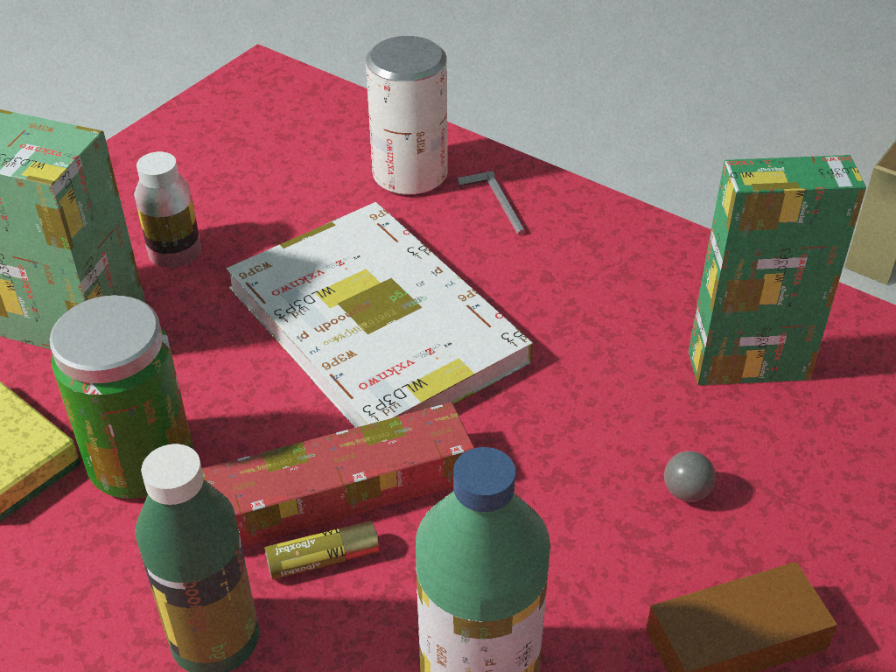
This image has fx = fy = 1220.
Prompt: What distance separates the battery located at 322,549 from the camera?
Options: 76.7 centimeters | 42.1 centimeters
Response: 76.7 centimeters

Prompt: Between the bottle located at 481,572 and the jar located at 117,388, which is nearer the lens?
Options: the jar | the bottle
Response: the bottle

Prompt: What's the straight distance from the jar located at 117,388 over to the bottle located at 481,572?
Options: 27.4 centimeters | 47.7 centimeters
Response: 27.4 centimeters

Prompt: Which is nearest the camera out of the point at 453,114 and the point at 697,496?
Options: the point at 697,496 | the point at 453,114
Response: the point at 697,496

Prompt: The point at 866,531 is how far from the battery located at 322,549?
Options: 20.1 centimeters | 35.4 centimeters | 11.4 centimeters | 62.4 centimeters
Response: 35.4 centimeters

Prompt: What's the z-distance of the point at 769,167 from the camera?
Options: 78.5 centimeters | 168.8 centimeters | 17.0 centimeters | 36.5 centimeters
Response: 78.5 centimeters

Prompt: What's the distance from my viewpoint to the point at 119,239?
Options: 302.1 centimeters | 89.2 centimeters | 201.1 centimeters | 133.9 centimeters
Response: 89.2 centimeters

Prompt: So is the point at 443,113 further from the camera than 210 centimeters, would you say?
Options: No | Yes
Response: No

